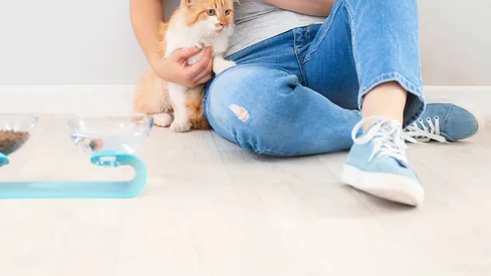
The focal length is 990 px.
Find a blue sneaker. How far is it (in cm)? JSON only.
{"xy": [382, 164], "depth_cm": 151.6}
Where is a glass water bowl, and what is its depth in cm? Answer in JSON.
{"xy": [109, 132], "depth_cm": 156.6}
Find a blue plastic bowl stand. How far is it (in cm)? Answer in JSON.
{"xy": [41, 189], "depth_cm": 158.5}
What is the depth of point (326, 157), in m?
1.871
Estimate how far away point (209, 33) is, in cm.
199.2
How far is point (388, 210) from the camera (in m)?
1.522
